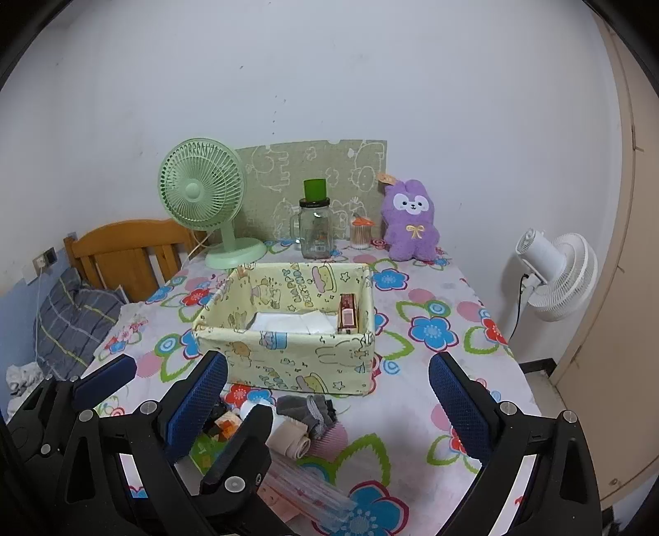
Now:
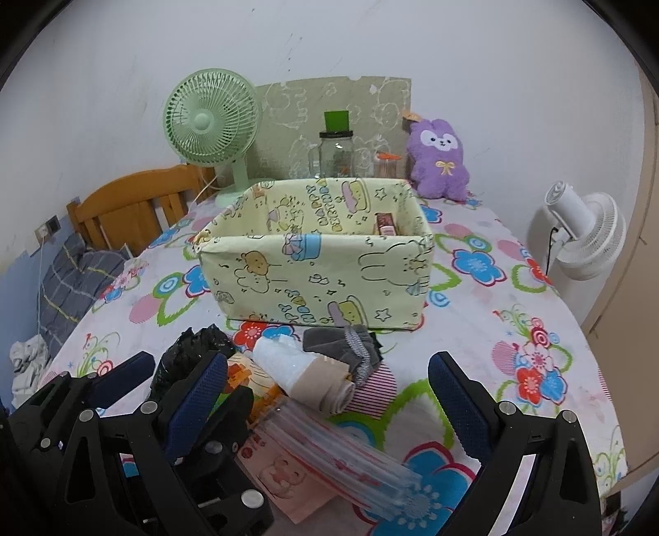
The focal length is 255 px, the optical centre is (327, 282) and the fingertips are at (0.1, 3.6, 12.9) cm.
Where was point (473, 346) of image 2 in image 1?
[415, 408]
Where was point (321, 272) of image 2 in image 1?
[288, 357]
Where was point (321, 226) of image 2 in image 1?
[296, 302]
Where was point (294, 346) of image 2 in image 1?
[270, 409]
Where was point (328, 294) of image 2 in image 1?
[295, 371]
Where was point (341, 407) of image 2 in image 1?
[300, 455]
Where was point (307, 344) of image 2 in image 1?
[279, 408]
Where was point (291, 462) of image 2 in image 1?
[268, 490]
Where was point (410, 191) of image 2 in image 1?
[367, 278]
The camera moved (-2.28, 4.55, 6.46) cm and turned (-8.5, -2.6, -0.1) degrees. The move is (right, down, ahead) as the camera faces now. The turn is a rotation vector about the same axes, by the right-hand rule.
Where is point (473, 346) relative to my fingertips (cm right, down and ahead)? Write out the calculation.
Match in image 1: (415, 408)
Lens distortion: too large to triangulate
Estimated depth ~ 20.1 cm
Right of the camera ~ 13.4 cm
Down from the camera ~ 5.8 cm
Offset = (right, down, depth) - fingertips = (13.4, 5.8, 20.1) - (0.1, 3.6, 12.9) = (13.3, 2.2, 7.2) cm
Between the fingers? no
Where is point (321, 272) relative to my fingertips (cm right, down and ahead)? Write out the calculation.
Match in image 1: (288, 357)
Lens distortion: too large to triangulate
Estimated depth ~ 19.0 cm
Right of the camera = (x - centre x) * depth / focal length = (321 - 327) * 19.0 / 255 = -0.4 cm
Down from the camera = (y - centre y) * depth / focal length = (272 - 282) * 19.0 / 255 = -0.7 cm
Offset = (right, down, depth) - fingertips = (-0.4, -0.7, 19.0) - (0.1, 3.6, 12.9) = (-0.5, -4.3, 6.1) cm
Between the fingers? no
